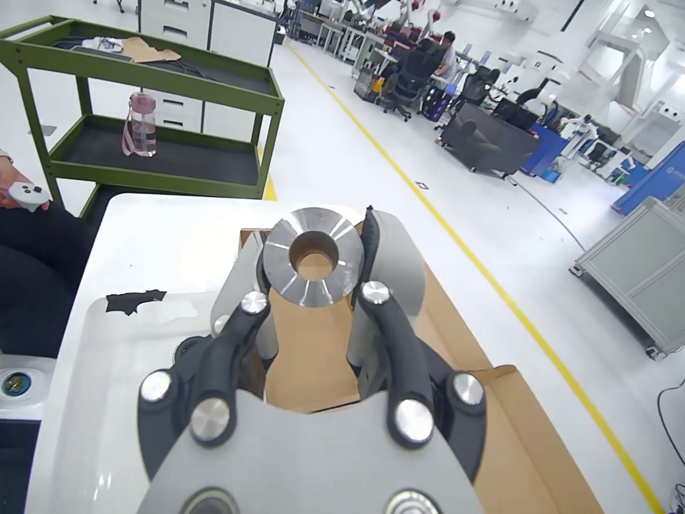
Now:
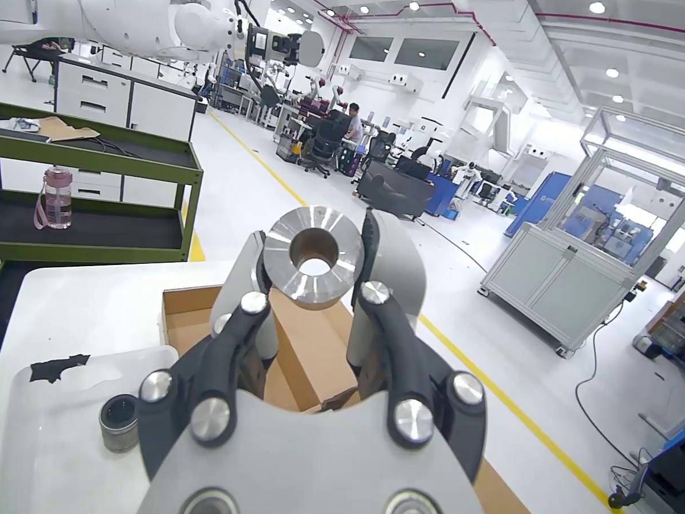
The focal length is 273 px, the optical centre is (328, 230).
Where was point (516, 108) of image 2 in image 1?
[653, 53]
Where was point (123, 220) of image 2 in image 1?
[203, 152]
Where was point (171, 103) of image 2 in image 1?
[251, 25]
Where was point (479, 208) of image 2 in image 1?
[585, 173]
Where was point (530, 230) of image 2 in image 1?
[654, 207]
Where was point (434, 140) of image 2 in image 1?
[549, 81]
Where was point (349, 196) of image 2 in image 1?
[431, 144]
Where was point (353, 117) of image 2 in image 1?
[447, 49]
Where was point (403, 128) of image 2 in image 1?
[509, 64]
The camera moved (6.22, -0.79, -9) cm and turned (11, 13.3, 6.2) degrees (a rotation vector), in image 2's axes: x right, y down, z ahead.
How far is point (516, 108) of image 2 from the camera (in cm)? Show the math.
In image 1: (653, 53)
Lens distortion: too large to triangulate
Depth ≈ 488.6 cm
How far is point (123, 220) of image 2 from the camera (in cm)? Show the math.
In image 1: (203, 152)
Lens distortion: small
Without the rotation = (203, 152) rotated by (-11, -13.3, -6.2) degrees = (116, 218)
Shift in x = 116 − 123 = -7 px, too small to triangulate
Depth ≈ 104.8 cm
